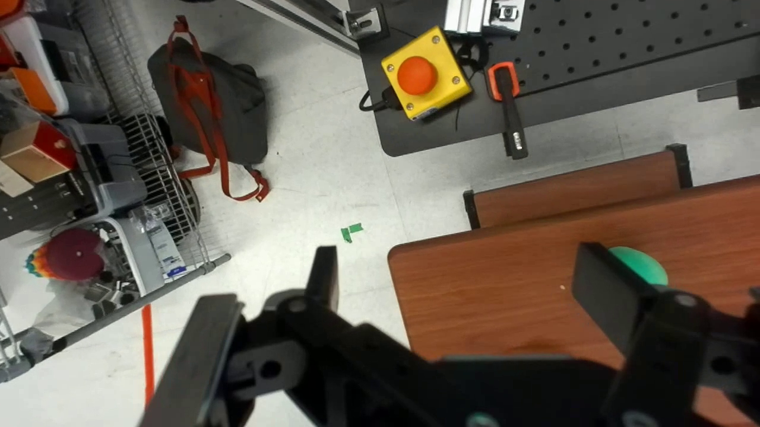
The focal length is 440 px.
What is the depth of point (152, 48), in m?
1.364
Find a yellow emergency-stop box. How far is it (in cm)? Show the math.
Pixel: (427, 73)
Endpoints: (408, 43), (442, 108)
Size in the image = √((442 - 408)² + (108 - 43)²) = 73 px
Physical size ≈ 8.0 cm
Depth = focal length · physical size / size in the image = 440 · 8.0 / 73 = 48.2 cm
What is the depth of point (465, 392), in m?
0.076
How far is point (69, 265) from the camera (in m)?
1.261
